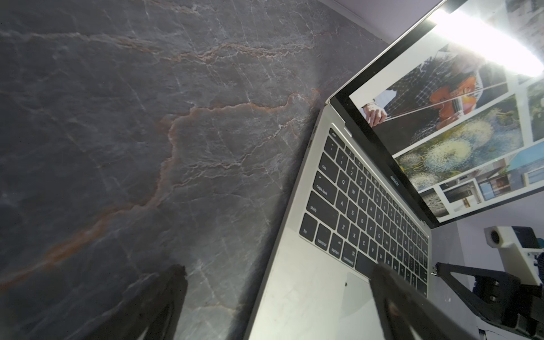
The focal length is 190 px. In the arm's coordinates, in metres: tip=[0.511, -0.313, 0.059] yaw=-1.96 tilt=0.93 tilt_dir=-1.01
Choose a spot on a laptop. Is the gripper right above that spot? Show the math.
Laptop: pixel (425, 149)
Where the gripper would land: (241, 263)
Offset right in the picture: about 0.204 m
Offset up in the picture: about 0.098 m
Picture right, in the arm's axes = (cos(yaw), sin(yaw)) = (cos(-1.96), sin(-1.96)) = (-0.379, -0.925)
Picture up, in the arm's axes = (-sin(yaw), cos(yaw)) = (0.925, -0.379)
Move = offset right * picture right + offset up * picture up = 0.204 * (-0.379, -0.925) + 0.098 * (0.925, -0.379) = (0.013, -0.226) m
Goal = tip + move = (0.511, -0.313) + (0.013, -0.226) = (0.524, -0.539) m
Length of the move = sqrt(0.013^2 + (-0.226)^2) = 0.226 m
Lined up (within 0.02 m)? 0.226 >= 0.02, so no
